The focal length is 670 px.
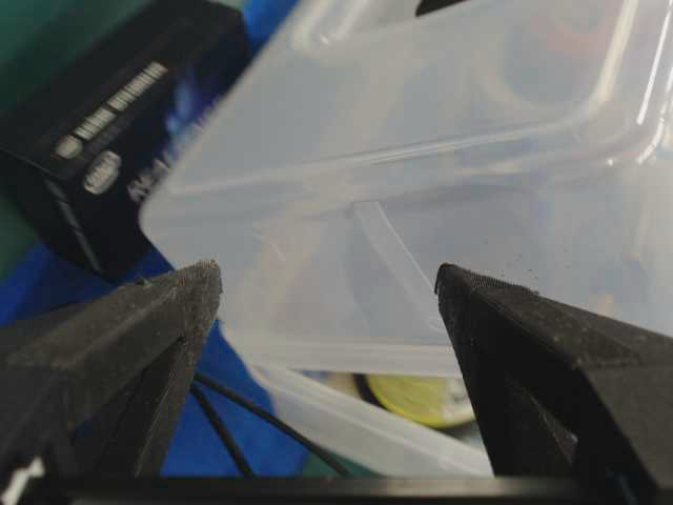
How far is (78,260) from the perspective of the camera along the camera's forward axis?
0.36 meters

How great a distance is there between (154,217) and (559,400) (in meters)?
0.28

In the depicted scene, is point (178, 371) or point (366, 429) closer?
point (178, 371)

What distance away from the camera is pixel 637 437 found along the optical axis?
3.42 inches

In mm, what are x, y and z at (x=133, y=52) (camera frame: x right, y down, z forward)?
(-94, -96, 327)

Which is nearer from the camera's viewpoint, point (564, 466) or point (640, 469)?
point (640, 469)

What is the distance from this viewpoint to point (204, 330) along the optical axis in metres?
0.15

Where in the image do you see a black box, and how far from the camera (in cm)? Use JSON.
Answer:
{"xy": [106, 157], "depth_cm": 30.0}

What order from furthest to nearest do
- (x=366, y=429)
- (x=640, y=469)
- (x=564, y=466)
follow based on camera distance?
(x=366, y=429)
(x=564, y=466)
(x=640, y=469)

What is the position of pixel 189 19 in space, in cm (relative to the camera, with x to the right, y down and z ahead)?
(-6.9, -11.8, 34.4)

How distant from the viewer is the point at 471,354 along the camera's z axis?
14.4 cm

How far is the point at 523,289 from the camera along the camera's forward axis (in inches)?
5.24

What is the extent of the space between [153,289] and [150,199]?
8.95 inches

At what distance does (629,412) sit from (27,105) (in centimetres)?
29.5

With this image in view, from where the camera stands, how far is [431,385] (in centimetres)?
28.1

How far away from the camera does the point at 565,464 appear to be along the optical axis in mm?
118

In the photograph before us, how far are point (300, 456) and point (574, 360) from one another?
0.801ft

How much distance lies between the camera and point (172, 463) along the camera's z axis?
1.056 feet
